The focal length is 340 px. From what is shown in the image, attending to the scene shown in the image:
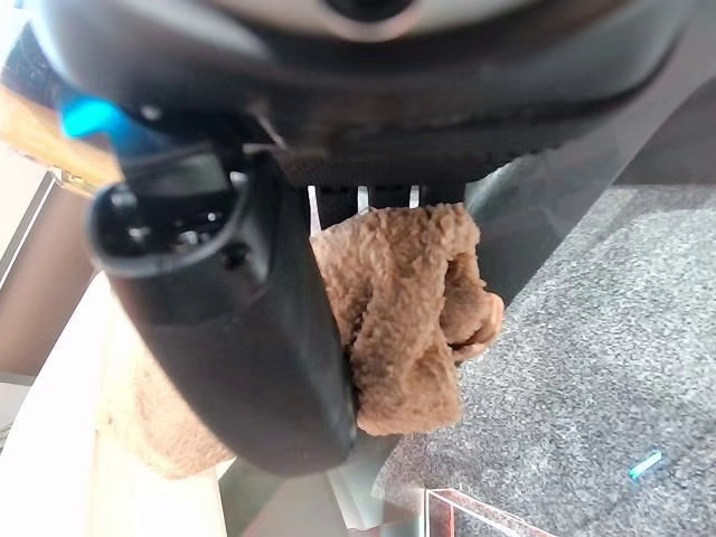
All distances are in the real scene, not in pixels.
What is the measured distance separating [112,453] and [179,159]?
15.0 centimetres

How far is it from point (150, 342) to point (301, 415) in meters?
0.039

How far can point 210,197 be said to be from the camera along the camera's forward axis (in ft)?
0.196

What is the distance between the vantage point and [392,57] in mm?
46

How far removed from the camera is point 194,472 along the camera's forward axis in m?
0.123

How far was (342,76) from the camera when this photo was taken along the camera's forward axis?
1.91 inches

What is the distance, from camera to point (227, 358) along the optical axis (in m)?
0.069

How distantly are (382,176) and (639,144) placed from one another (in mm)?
157

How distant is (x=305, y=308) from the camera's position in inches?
2.94

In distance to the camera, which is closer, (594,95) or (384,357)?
(594,95)

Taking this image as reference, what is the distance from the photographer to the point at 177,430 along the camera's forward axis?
116 mm

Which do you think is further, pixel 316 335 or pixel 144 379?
pixel 144 379

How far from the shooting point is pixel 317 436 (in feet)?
0.289

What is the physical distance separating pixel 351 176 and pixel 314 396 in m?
0.053

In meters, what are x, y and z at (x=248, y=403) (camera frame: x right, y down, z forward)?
(-0.025, 0.029, 0.078)

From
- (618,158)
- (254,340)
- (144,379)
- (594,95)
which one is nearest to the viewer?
(594,95)

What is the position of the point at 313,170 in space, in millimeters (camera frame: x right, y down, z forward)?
(-9, -23, 70)

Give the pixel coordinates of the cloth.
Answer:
(396,313)
